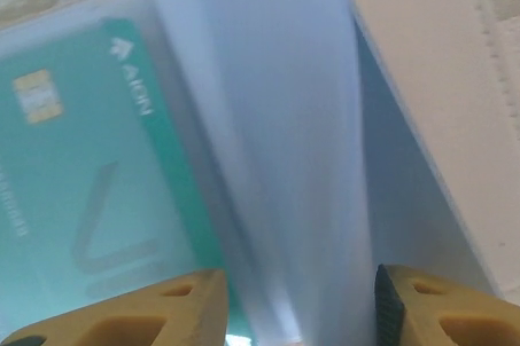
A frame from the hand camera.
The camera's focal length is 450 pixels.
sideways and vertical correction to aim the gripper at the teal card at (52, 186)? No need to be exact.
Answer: 2 inches to the left and 0 inches up, roughly.
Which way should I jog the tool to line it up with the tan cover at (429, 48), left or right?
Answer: Easy: right.
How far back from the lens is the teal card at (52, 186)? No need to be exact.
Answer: Estimated at 4 inches.
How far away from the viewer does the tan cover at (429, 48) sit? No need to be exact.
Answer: The camera is 4 inches from the tan cover at (429, 48).
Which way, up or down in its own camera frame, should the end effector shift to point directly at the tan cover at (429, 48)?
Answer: Camera frame says up.
